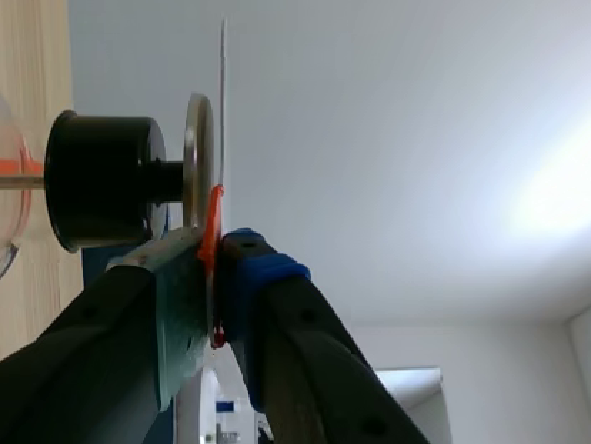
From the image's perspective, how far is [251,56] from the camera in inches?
46.44

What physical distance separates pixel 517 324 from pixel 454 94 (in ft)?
6.34

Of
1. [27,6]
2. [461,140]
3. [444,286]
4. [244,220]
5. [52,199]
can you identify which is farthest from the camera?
[444,286]

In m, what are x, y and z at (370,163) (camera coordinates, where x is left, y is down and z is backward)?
(-0.204, -0.161, -1.559)

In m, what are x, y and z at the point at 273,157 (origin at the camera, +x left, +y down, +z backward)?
(0.061, -0.172, -1.506)

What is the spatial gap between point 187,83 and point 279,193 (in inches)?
21.00

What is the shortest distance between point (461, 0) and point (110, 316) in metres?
1.14

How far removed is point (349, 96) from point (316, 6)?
280 millimetres

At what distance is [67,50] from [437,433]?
103.24 inches

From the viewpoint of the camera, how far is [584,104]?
138.6cm

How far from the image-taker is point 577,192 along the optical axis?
176.4cm

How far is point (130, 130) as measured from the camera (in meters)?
0.15

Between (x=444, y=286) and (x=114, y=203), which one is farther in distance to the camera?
(x=444, y=286)

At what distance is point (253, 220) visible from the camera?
1.85 meters

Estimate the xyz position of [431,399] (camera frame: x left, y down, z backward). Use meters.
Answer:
(-0.668, 0.872, -2.755)

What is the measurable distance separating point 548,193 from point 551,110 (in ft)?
1.46

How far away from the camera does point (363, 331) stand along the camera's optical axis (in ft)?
9.38

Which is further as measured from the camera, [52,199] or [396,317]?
[396,317]

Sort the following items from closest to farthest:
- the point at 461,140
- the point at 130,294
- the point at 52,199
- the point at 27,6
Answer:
1. the point at 130,294
2. the point at 52,199
3. the point at 27,6
4. the point at 461,140

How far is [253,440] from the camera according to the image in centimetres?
254.9

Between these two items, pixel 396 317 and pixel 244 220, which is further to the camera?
pixel 396 317

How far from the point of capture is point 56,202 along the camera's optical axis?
5.59 inches

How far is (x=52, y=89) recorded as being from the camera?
46.9cm
